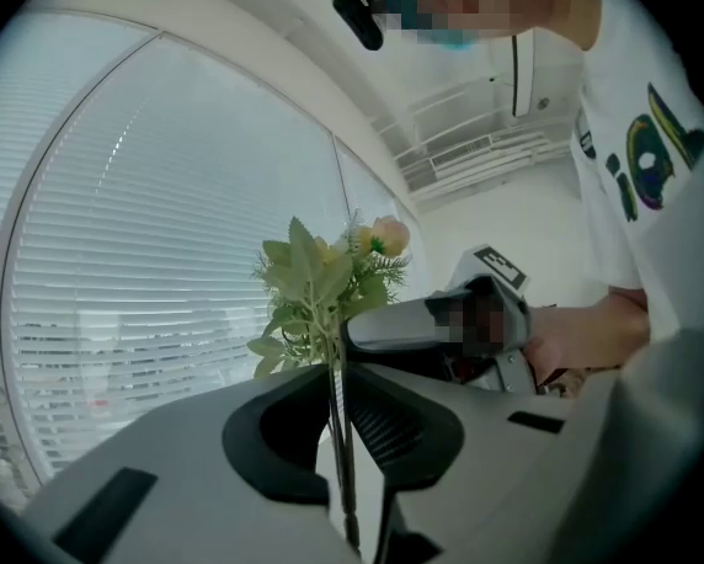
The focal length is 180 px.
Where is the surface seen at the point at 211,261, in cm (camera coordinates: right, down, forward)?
(-33.2, -4.7, 36.9)

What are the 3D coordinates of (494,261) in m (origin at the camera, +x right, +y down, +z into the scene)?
(0.136, -0.019, 0.155)

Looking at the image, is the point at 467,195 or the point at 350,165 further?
the point at 467,195

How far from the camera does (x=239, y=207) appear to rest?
45.5cm

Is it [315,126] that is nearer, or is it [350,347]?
[350,347]

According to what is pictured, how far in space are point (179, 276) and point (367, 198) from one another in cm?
122.5

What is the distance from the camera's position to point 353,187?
3.656 feet

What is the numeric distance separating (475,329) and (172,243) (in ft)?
1.714

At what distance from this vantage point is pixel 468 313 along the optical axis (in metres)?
0.120

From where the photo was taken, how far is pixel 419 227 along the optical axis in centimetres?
290.9

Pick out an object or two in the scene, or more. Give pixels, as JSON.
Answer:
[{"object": "thin dark stems", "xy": [342, 461]}]

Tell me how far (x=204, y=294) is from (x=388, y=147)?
11.021 feet

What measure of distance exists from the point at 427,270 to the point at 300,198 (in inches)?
92.96

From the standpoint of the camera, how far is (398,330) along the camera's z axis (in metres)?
0.112

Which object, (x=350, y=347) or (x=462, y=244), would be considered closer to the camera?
(x=350, y=347)

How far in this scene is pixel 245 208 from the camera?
0.472 meters

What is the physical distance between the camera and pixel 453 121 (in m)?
2.062

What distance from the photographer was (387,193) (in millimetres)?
1769
